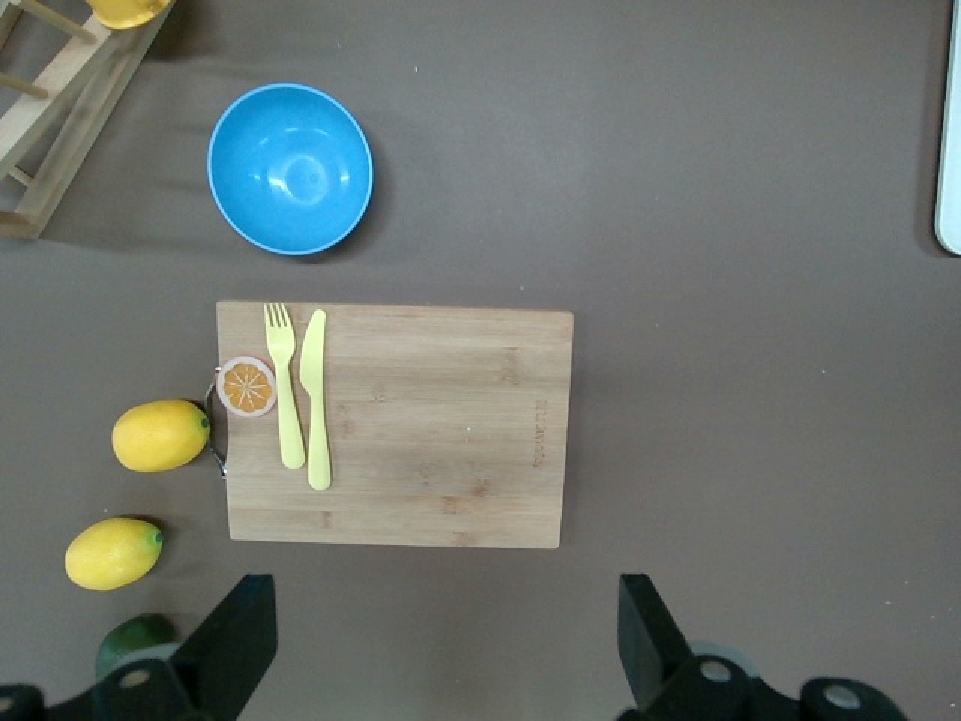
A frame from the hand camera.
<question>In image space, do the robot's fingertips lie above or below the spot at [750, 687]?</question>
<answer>The robot's fingertips appear above the spot at [750, 687] in the picture.</answer>
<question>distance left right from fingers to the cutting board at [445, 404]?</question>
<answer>That's 1.1 inches to the left.</answer>
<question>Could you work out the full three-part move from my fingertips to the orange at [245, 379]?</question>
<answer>8.4 inches to the left, 0.7 inches up and 14.9 inches forward to get there.</answer>
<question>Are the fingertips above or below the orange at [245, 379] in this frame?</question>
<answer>In the frame, the fingertips are below the orange at [245, 379].</answer>
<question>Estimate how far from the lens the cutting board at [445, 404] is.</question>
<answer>Estimated at 21.8 inches.</answer>
